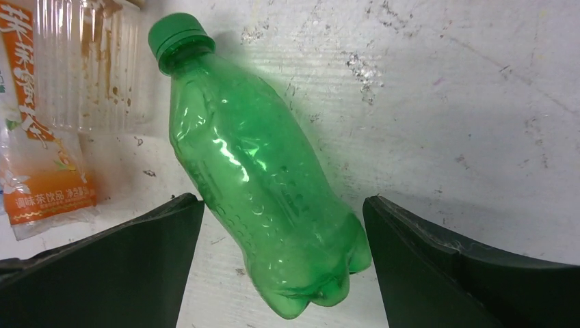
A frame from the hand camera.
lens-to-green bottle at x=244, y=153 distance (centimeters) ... 12.6
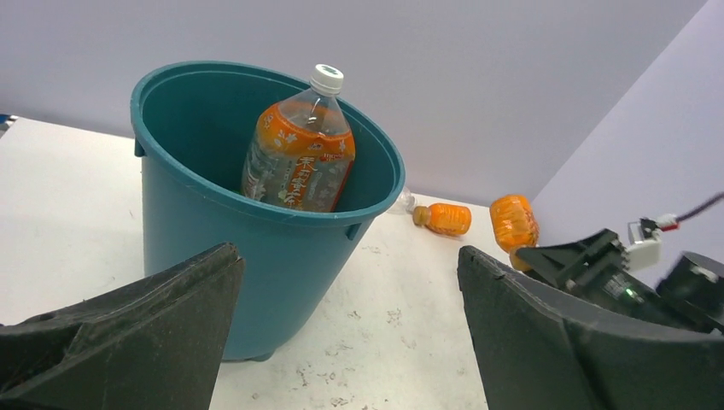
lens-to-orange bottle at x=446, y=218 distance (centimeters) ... 78.3
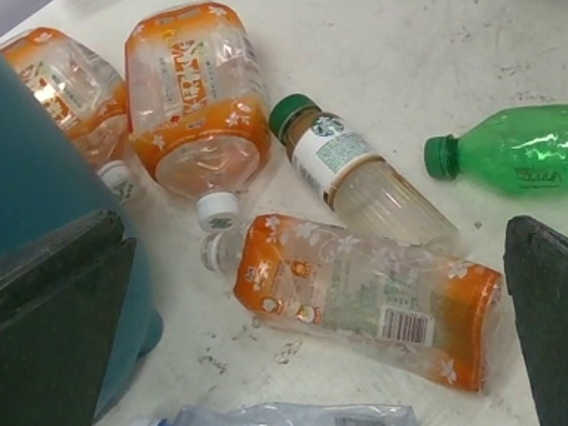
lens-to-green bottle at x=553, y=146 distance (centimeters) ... 42.1
